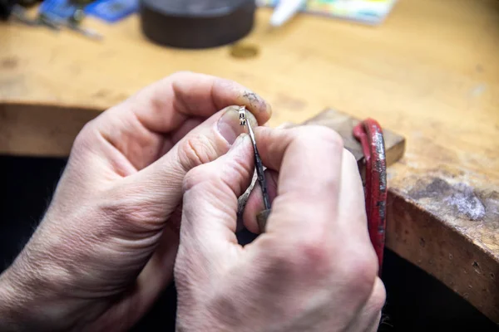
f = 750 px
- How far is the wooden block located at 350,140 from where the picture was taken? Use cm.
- 43.1cm.
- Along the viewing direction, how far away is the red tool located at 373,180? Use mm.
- 393mm.
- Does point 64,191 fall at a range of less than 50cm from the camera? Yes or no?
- Yes.
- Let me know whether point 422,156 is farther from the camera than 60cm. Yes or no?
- No.
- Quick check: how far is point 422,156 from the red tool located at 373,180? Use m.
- 0.074m.
